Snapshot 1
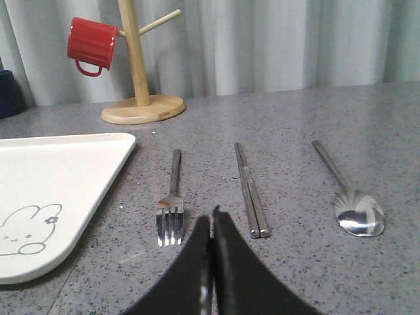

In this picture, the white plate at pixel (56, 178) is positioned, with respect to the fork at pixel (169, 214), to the left.
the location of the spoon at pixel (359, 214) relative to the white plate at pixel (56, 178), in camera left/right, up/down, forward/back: 29.4cm right, 1.9cm down and 11.0cm back
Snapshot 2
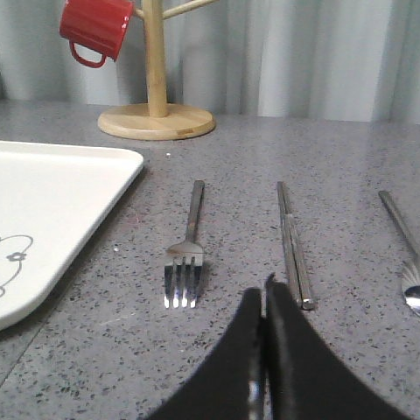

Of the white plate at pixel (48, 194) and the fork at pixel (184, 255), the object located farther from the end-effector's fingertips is the white plate.
